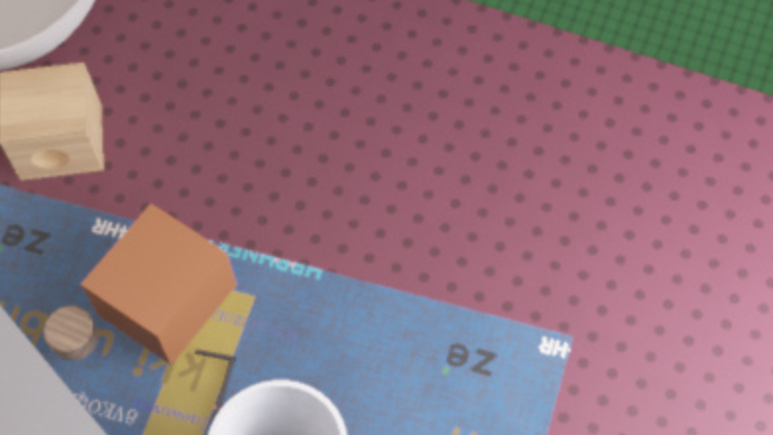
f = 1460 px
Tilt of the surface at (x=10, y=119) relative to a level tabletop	0 deg
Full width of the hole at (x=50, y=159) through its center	0.028 m
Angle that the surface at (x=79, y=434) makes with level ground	0 deg
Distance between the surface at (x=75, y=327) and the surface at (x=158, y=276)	0.075 m
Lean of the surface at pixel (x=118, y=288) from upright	90 deg
